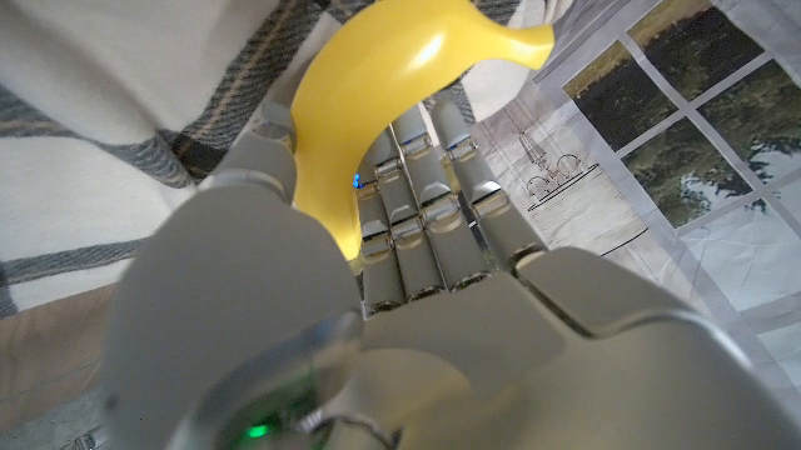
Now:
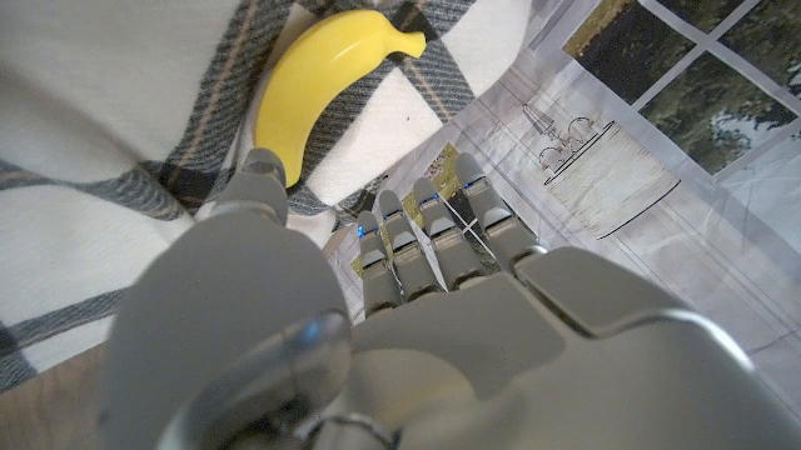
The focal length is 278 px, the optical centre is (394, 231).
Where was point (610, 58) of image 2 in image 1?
[603, 105]
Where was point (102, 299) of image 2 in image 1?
[94, 250]
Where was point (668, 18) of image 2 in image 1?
[658, 80]
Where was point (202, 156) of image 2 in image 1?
[215, 134]
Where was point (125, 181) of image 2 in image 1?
[146, 148]
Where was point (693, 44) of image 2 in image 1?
[676, 108]
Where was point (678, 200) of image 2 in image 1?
[643, 246]
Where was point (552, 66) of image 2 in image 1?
[551, 102]
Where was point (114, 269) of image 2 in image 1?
[112, 223]
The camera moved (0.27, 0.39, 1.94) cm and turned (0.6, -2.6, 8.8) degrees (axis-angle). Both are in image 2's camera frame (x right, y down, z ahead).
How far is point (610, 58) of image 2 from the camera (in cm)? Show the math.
Same point in image 1: (603, 105)
Lens distortion: small, but non-square pixels can throw off triangulation
Estimated depth ≈ 37.4 cm
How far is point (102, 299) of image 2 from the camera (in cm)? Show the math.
Same point in image 1: (94, 250)
Lens distortion: small
With the camera's turn undone = (94, 250) rotated by (-0.6, 2.6, -8.8) degrees = (126, 295)
Parallax in x = 126 − 102 = 24 px
Pixels from centre = 126 − 394 = -268 px
Depth = (focal length × move right − pixels from centre × move ahead) / parallax = (278 × 0.27 − (-268) × 1.94) / 24 = (75.06 − (-519.92)) / 24 = 594.98 / 24 = 24.8 cm
